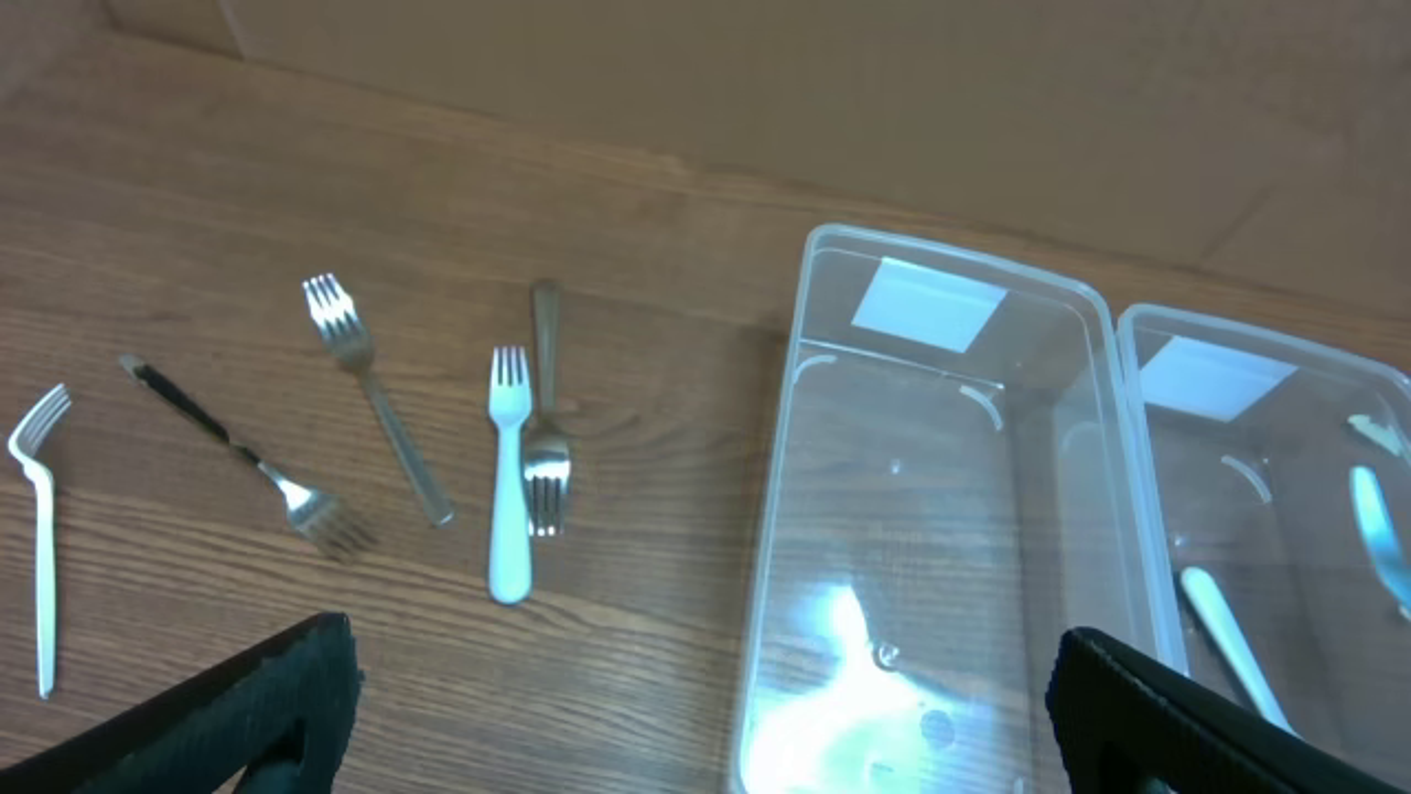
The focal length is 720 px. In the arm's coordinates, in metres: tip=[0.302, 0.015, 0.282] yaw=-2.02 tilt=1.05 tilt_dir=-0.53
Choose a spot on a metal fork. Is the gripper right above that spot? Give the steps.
Metal fork: at (345, 334)
Spot straight below the gripper: below the image
Error right in the image ≈ -0.187 m
Error up in the image ≈ 0.254 m
Image right, in the arm's axes = (cos(yaw), sin(yaw)) = (cos(-2.02), sin(-2.02)) = (-0.434, -0.901)
Image up, in the arm's axes = (-sin(yaw), cos(yaw)) = (0.901, -0.434)
Move = error right × image right + error up × image up = -0.187 × (-0.434, -0.901) + 0.254 × (0.901, -0.434) = (0.310, 0.058) m
Goal = tip + move = (0.302, 0.015) + (0.310, 0.058) = (0.612, 0.073) m
Distance to move = √(0.310² + 0.058²) = 0.315 m
Lined up (within 0.02 m)? 0.315 ≥ 0.02, so no
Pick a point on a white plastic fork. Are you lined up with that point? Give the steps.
White plastic fork: at (512, 395)
Spot straight below the gripper: below the image
Error right in the image ≈ -0.078 m
Error up in the image ≈ 0.220 m
Image right, in the arm's axes = (cos(yaw), sin(yaw)) = (cos(-2.02), sin(-2.02)) = (-0.434, -0.901)
Image up, in the arm's axes = (-sin(yaw), cos(yaw)) = (0.901, -0.434)
Move = error right × image right + error up × image up = -0.078 × (-0.434, -0.901) + 0.220 × (0.901, -0.434) = (0.232, -0.025) m
Goal = tip + move = (0.302, 0.015) + (0.232, -0.025) = (0.534, -0.010) m
Distance to move = √(0.232² + (-0.025)²) = 0.233 m
Lined up (within 0.02 m)? 0.233 ≥ 0.02, so no
